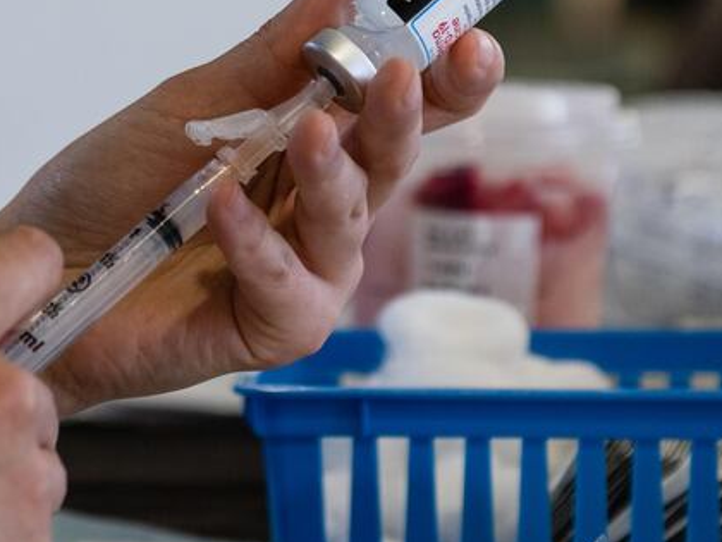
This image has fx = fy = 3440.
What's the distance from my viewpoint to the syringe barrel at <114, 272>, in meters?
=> It's about 0.874 meters away.
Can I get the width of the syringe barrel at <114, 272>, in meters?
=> 0.011 meters, roughly.
